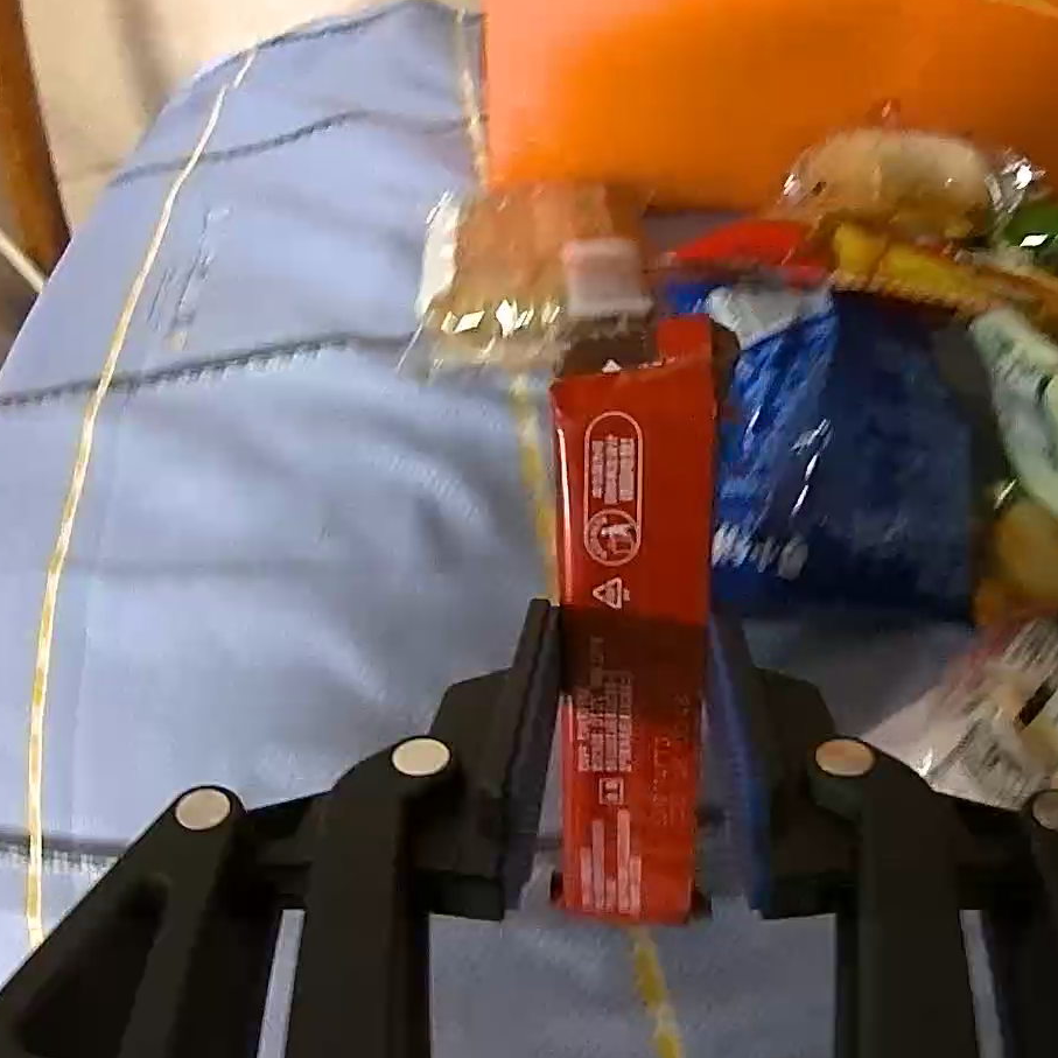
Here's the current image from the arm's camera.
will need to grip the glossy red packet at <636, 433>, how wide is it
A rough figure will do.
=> 2 cm
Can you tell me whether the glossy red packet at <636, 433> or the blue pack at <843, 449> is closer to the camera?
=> The glossy red packet
